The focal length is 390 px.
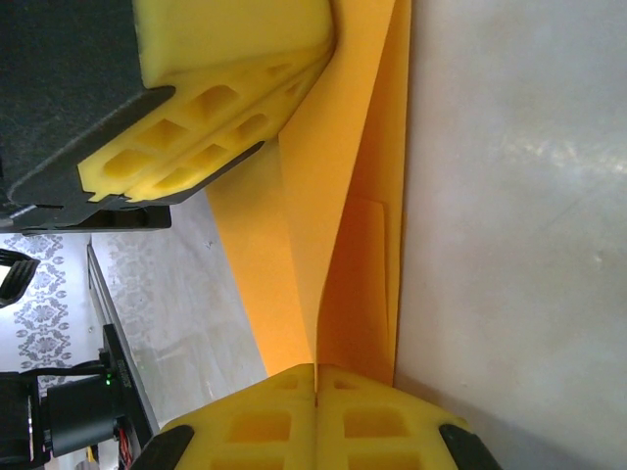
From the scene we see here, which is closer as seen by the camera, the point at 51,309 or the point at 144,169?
the point at 144,169

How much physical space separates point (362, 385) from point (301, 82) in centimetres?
6.5

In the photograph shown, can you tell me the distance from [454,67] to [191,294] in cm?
16.5

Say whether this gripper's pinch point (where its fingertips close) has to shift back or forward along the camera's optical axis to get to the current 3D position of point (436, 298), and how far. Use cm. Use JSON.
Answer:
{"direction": "back", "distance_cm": 2.0}

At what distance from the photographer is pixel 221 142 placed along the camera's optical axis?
3.59 inches

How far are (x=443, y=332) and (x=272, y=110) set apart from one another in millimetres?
61

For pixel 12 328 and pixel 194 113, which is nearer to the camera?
pixel 194 113

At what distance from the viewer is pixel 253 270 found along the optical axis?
0.132 m

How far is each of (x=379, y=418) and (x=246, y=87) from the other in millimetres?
67

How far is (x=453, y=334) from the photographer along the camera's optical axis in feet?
0.231

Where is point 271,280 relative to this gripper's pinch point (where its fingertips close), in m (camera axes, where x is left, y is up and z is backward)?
(0.014, 0.022, -0.029)

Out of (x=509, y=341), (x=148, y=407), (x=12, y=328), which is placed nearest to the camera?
(x=509, y=341)

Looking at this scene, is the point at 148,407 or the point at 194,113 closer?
the point at 194,113

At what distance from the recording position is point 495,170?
0.061 meters

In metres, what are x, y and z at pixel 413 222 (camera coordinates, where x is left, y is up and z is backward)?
(-0.020, 0.003, -0.076)

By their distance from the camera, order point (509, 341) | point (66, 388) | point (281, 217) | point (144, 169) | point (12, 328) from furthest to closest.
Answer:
point (12, 328), point (66, 388), point (281, 217), point (144, 169), point (509, 341)

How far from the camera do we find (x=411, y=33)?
7.2cm

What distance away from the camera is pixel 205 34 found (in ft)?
0.204

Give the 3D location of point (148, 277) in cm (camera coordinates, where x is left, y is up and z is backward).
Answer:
(11.7, -2.7, -27.1)

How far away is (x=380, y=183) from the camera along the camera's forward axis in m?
0.080

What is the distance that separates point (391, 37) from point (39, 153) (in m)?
0.066

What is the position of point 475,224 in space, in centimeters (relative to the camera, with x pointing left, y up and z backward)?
(-2.7, 0.2, -6.5)

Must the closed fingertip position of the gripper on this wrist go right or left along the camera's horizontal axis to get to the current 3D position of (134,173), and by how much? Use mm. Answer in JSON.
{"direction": "left", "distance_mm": 39}

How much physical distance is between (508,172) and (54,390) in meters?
0.420

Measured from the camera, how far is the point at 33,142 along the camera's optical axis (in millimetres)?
65

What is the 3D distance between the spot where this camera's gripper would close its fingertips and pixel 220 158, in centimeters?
6.1

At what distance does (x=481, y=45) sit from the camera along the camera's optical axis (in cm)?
6.2
